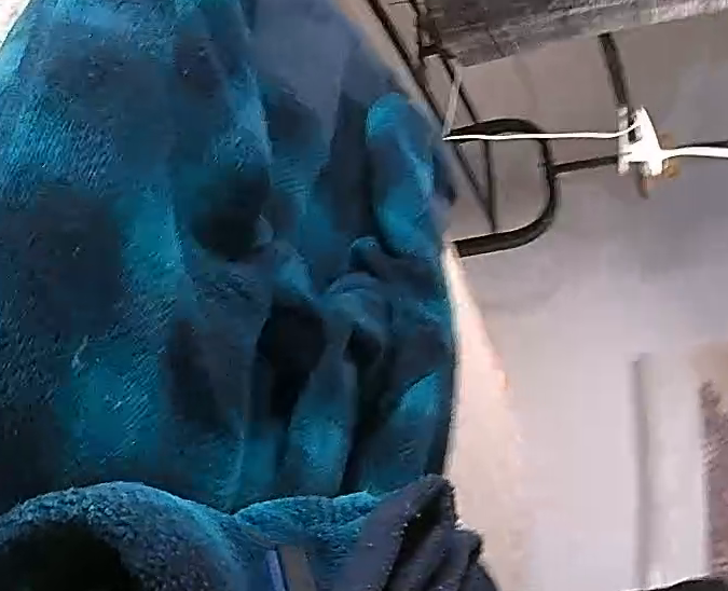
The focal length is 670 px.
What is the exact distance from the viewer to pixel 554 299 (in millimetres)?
1560

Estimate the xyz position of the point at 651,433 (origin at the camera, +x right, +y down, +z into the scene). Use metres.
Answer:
(0.618, 0.256, 1.286)

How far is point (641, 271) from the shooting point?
1.504 meters

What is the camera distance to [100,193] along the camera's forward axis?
172 mm

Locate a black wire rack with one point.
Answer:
[623, 80]

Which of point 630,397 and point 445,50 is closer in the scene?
point 445,50

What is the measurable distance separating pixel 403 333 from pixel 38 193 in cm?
19.8

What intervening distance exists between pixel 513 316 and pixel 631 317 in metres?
0.290

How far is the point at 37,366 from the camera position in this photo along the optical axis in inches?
5.88

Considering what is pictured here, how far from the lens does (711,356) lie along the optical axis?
1.314 meters

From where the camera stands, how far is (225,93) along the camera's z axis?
22.5cm

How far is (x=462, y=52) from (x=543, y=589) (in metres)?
0.980

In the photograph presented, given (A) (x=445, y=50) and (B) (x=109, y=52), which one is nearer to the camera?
(B) (x=109, y=52)

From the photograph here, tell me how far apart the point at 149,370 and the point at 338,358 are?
4.15 inches

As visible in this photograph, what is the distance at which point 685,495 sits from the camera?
46.60 inches

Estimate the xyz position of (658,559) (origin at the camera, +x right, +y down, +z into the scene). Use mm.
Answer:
(603, 471, 1137)

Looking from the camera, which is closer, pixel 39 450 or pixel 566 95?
pixel 39 450

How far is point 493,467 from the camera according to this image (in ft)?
2.060
